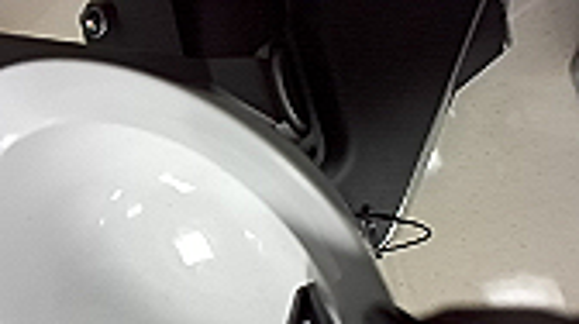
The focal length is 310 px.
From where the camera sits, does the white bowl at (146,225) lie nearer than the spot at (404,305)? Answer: Yes
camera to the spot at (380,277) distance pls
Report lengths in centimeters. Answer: 9.9 centimeters
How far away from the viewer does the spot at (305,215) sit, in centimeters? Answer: 10.0 centimeters
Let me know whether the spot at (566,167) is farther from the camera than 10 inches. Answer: Yes
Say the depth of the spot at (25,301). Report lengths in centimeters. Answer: 14.4 centimeters
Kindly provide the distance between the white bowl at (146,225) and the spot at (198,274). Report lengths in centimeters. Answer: 3.5 centimeters
